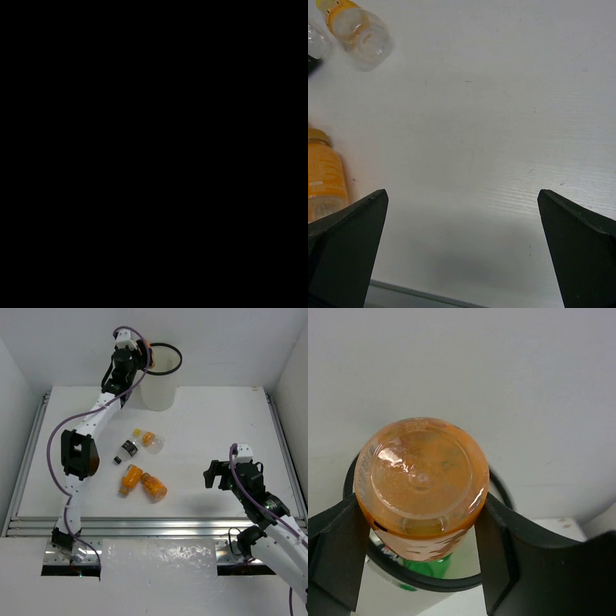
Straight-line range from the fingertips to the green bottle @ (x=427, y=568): 3.8 inches.
